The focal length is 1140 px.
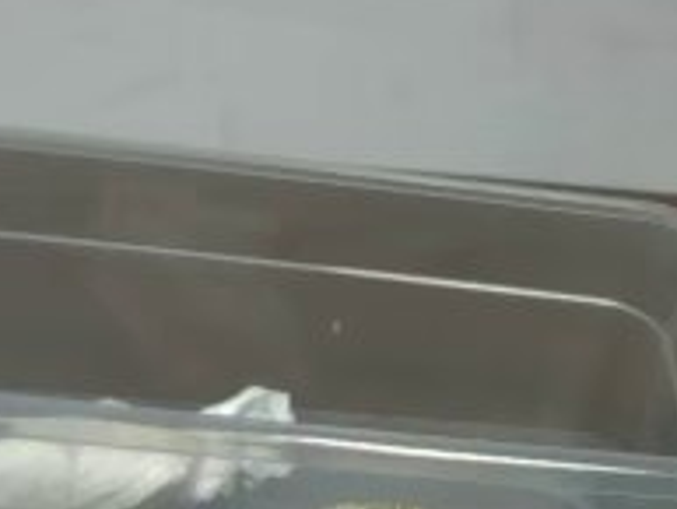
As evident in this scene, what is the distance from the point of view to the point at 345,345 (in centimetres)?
37.2

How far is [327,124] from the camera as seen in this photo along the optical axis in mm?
603

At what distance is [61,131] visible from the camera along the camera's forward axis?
0.61 meters

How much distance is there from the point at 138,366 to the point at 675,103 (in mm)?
335

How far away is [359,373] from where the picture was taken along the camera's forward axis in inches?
14.84

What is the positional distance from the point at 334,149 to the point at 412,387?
0.827ft

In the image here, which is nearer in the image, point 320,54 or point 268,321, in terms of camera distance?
point 268,321

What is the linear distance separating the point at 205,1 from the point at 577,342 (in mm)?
303

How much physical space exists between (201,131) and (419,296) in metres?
0.28

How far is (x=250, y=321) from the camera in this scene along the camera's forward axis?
14.62 inches

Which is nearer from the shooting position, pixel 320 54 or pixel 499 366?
pixel 499 366

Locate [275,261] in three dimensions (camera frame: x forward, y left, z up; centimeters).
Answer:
(35.9, 1.8, -0.3)

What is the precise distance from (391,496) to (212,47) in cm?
38.7

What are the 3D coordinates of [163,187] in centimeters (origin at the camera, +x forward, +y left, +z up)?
(35.2, 5.1, 1.9)

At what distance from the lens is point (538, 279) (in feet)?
1.14

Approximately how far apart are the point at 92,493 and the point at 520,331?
0.15 meters

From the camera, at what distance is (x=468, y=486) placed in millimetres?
237

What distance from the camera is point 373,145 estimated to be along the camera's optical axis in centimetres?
60.6

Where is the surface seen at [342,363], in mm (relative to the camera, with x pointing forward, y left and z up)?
(376, -2, -36)

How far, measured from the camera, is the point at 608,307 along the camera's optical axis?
0.34 meters
